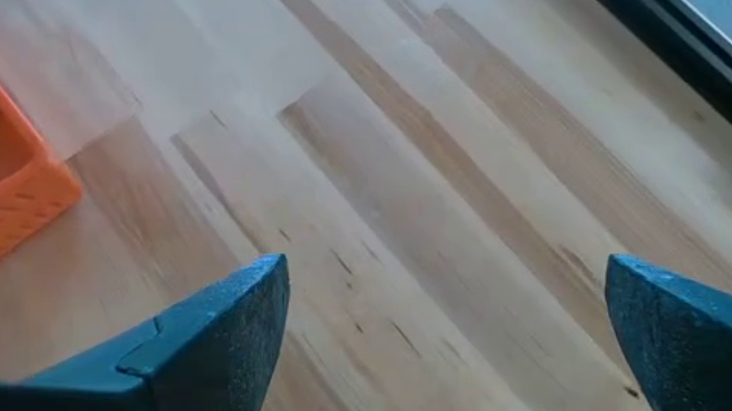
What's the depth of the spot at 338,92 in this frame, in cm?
26
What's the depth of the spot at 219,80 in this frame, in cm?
26
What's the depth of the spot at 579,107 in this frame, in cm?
25
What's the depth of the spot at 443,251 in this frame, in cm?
23
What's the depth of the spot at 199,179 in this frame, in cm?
24
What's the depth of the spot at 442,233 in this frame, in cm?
24
